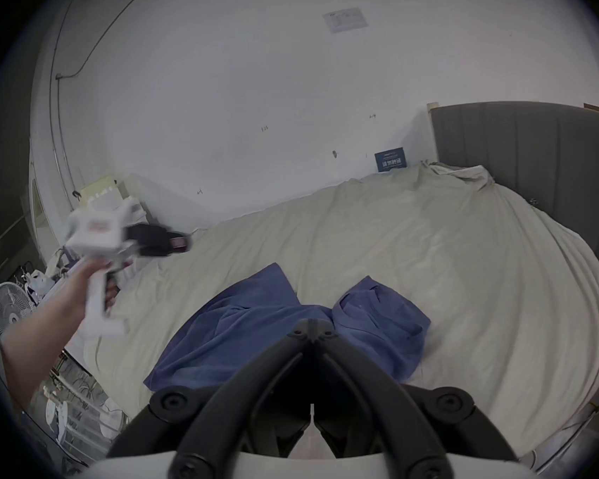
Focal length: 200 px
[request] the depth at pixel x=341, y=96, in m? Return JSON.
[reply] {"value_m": 0.888}
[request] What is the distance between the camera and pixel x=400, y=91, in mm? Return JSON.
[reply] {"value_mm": 804}
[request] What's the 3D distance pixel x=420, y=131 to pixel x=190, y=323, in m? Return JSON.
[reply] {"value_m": 1.365}
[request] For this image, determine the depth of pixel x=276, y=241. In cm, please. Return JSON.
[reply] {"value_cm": 71.5}
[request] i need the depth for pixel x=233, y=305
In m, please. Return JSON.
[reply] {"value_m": 0.470}
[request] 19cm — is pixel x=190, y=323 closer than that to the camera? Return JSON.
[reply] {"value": false}
